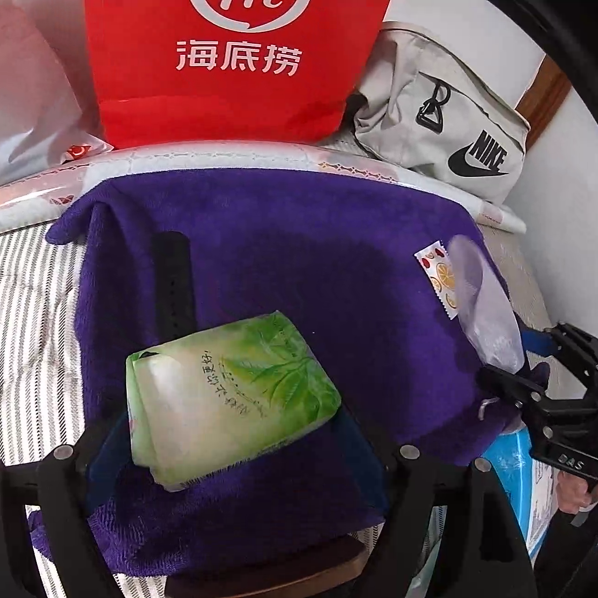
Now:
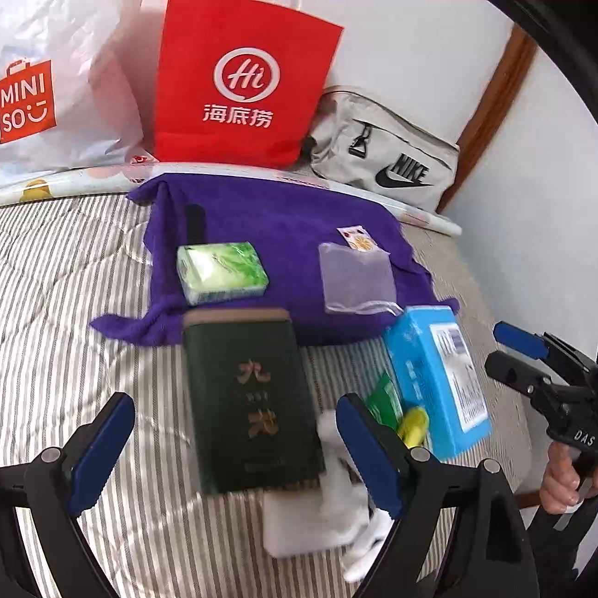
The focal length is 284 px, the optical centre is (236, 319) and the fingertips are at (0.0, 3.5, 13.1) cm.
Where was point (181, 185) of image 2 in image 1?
[140, 196]
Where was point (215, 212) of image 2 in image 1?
[209, 241]
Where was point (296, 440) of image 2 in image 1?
out of view
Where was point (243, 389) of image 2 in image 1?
out of view
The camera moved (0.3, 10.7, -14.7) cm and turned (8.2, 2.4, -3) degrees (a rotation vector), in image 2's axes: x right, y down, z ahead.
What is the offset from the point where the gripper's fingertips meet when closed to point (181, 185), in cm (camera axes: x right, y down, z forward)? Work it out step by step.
In image 1: (140, 196)
Lens distortion: too large to triangulate
Depth ~ 30.5 cm
Right of the camera ~ -6.5 cm
Down from the camera ~ -15.9 cm
From the fingertips = (right, down, depth) - fingertips = (-6.5, -15.9, 30.5) - (0.0, 3.5, 13.1) = (-6.5, -19.4, 17.4) cm
Between the fingers? no
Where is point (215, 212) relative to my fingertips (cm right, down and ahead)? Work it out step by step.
In image 1: (209, 241)
Lens distortion: too large to triangulate
Depth ~ 32.6 cm
Right of the camera ~ -2.6 cm
Down from the camera ~ -13.1 cm
From the fingertips = (right, down, depth) - fingertips = (-2.6, -13.1, 32.6) - (0.0, 3.5, 13.1) = (-2.6, -16.6, 19.5) cm
Between the fingers? no
